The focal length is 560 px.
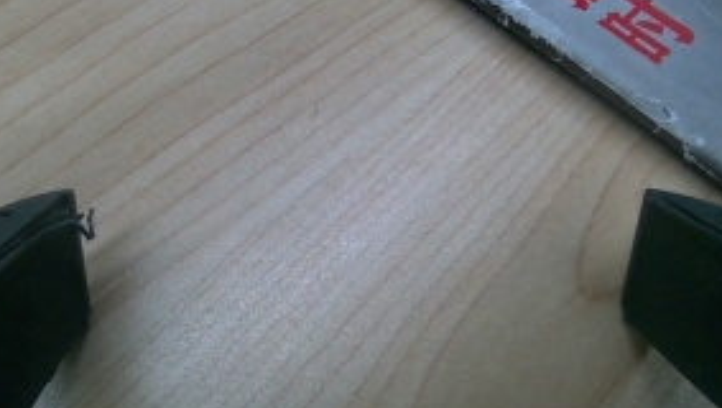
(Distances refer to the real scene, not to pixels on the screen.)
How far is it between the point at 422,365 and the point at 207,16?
8.6cm

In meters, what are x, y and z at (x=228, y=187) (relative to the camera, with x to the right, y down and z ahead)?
(-0.026, -0.003, 0.104)

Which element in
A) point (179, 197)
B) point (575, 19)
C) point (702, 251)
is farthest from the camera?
point (575, 19)

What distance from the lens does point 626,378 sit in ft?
0.325

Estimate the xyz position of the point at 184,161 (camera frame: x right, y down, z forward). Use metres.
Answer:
(-0.035, -0.008, 0.105)

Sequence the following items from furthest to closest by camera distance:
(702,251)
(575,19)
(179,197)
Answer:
1. (575,19)
2. (179,197)
3. (702,251)

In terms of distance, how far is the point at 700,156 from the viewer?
0.117m

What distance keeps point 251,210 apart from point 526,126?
0.193 ft

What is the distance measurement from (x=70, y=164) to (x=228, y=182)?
0.104ft

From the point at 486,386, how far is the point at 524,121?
54 millimetres

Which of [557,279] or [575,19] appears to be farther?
[575,19]

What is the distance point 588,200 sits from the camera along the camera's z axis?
0.112 metres

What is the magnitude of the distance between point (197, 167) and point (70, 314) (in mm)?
39

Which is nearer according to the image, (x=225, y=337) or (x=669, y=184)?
(x=225, y=337)

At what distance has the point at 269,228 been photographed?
102mm

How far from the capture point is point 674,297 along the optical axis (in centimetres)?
8.3

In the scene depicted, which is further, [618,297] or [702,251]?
[618,297]

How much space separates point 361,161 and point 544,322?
44 mm

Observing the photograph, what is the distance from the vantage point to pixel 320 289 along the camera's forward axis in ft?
0.323

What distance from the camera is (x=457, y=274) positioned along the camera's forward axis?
0.103 m

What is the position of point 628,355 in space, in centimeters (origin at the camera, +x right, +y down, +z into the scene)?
(4.5, 2.6, 10.1)

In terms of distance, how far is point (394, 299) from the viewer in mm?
99

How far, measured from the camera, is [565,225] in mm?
109
